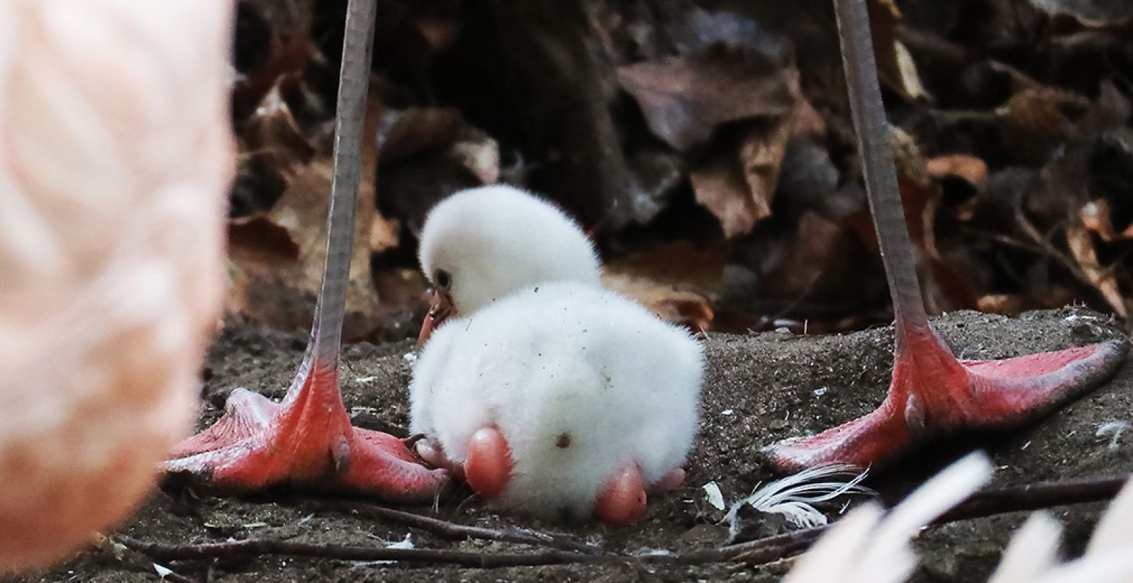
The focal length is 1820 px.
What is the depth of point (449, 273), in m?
0.678
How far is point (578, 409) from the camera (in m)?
0.567
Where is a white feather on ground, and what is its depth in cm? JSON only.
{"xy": [801, 495], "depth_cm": 58.4}
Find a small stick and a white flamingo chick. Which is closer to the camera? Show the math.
Small stick: at (351, 552), depth ≈ 52.0 cm
White flamingo chick: at (546, 368), depth ≈ 57.5 cm
Comparison: 52.0 < 57.5
Answer: small stick
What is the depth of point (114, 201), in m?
0.353
